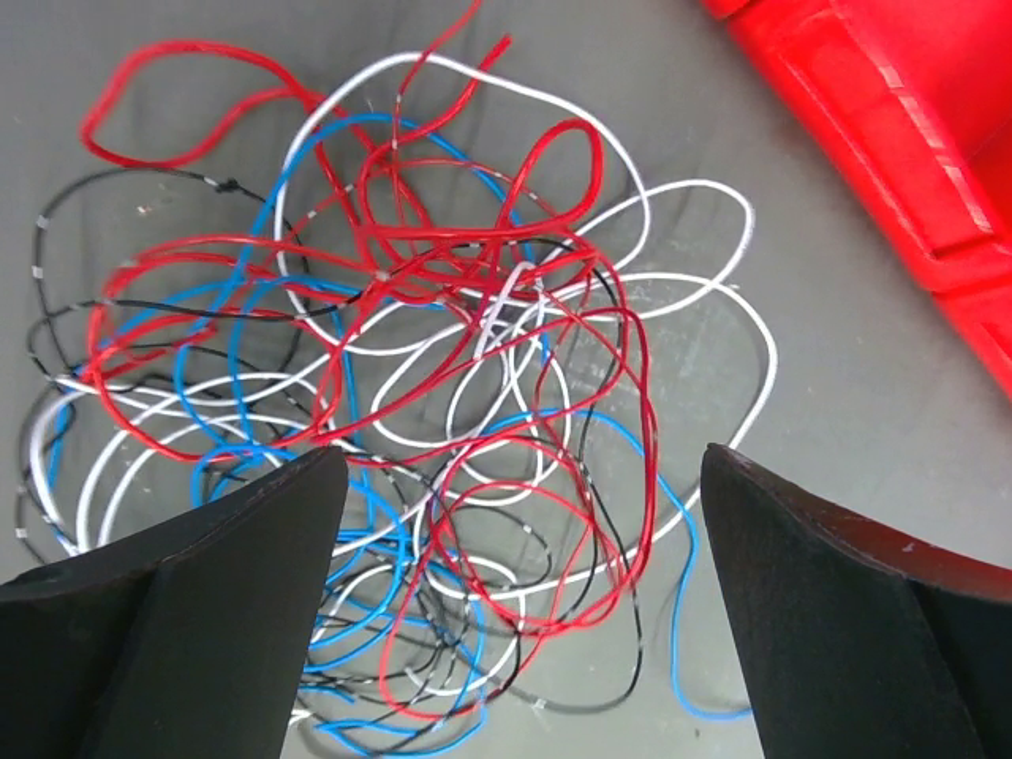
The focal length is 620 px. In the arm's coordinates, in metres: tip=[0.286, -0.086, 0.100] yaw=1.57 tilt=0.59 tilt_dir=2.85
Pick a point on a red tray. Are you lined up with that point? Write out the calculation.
Red tray: pixel (897, 86)
Going straight down, the gripper lands at: (478, 366)
Error right in the image ~ 0.116 m
Error up in the image ~ 0.089 m
Image right, in the arm's axes = (cos(yaw), sin(yaw)) = (cos(1.57), sin(1.57)) = (0.001, 1.000)
Image up, in the arm's axes = (-sin(yaw), cos(yaw)) = (-1.000, 0.001)
Move = error right * image right + error up * image up = 0.116 * (0.001, 1.000) + 0.089 * (-1.000, 0.001) = (-0.089, 0.116) m
Target = tip + move = (0.286, -0.086) + (-0.089, 0.116) = (0.197, 0.030) m
Length of the move = sqrt((-0.089)**2 + 0.116**2) = 0.146 m
Lined up (within 0.02 m)? 0.146 >= 0.02, so no
